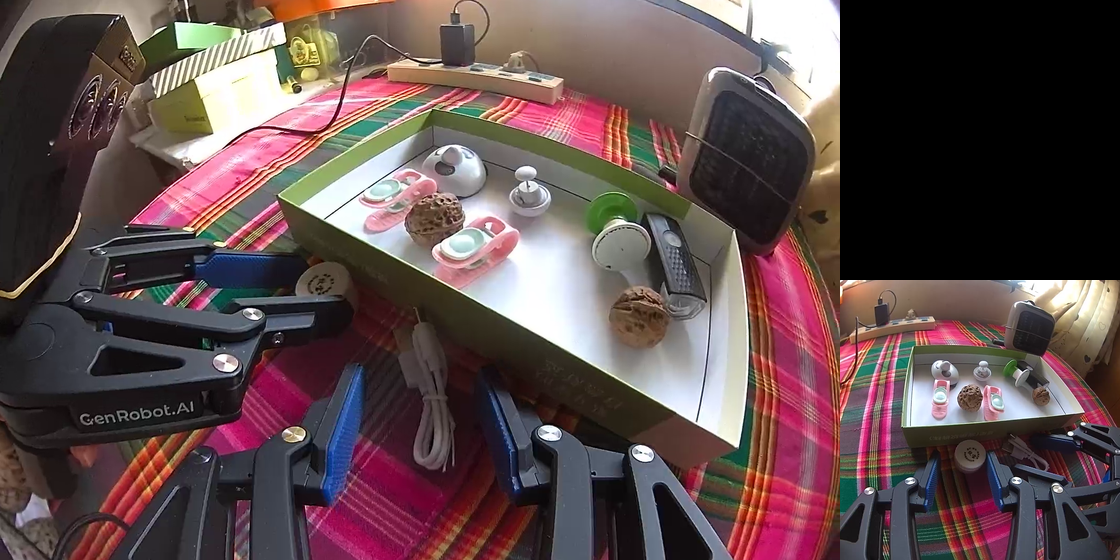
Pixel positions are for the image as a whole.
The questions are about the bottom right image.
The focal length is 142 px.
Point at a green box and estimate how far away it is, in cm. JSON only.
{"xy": [926, 432], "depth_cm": 10.9}
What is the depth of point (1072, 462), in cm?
14.0
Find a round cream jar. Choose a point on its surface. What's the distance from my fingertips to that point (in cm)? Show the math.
Where the fingertips would meet: at (962, 454), depth ≈ 13.1 cm
Round cream jar: at (970, 456), depth ≈ 11.2 cm
Ahead = object depth - fingertip depth = 11.2 - 13.1 = -1.9 cm
Right of the fingertips ≈ 0.6 cm
Down from the fingertips ≈ -0.3 cm
Distance = √(ahead² + right² + down²) = √((-1.9)² + 0.6² + (-0.3)²) = 2.0 cm
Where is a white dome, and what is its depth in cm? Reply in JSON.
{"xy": [944, 372], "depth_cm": 17.3}
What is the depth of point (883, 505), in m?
0.06
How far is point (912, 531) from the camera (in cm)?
4.5
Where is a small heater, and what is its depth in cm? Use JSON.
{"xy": [1030, 328], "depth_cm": 23.8}
